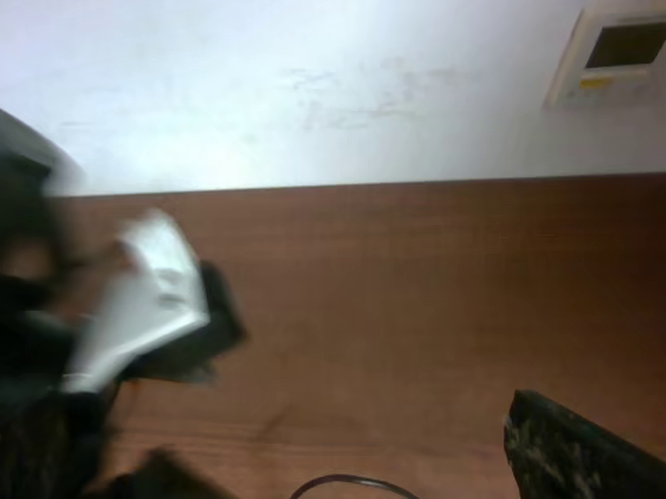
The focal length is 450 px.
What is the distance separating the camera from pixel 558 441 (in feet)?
0.269

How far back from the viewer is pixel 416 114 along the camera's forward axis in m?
0.652

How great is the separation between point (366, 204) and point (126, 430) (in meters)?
0.464

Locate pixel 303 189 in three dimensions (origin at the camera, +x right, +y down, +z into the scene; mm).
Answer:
(-51, -100, 748)

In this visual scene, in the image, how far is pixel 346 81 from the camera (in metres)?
0.605

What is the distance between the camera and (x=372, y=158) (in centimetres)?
71.4

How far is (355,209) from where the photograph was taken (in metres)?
0.717

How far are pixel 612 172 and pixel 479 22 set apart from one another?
0.370m

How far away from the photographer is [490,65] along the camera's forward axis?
0.600 m

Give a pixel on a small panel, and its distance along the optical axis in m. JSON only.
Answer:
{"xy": [625, 49], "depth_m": 0.582}

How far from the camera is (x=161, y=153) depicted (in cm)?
68.3

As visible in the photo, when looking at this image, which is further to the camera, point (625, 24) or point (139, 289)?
point (625, 24)

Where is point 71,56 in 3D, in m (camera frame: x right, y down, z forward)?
(-0.340, -0.253, 0.550)

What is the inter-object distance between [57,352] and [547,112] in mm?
678

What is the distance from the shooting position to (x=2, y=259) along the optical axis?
0.152 m

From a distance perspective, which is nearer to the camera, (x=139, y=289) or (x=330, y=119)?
(x=139, y=289)

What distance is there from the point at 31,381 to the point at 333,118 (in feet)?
1.802

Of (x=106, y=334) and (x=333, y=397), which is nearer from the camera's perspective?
(x=106, y=334)
